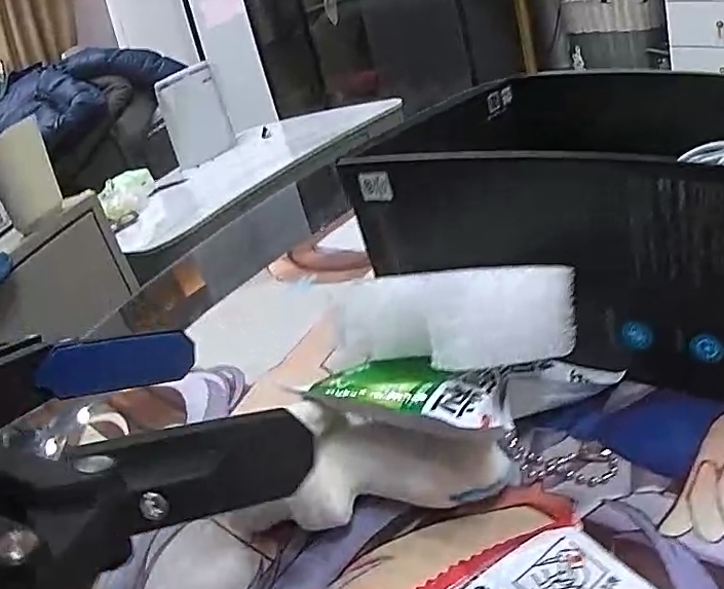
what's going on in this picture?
a black gripper reaches over a cluttered surface with a white spongy block, some shiny packets, a beaded chain and a big black box, with a white table and a dark jacket in the background.
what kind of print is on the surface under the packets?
it has a colorful cartoon-style illustration printed on it.
I want the one farther from the camera, the plush toy at (362, 475) or the spot at pixel (89, 482).
plush toy at (362, 475)
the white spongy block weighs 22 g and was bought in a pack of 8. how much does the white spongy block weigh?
it weighs 22 g.
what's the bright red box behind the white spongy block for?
the box behind the white block is black, not red, and i can't tell what it's for.
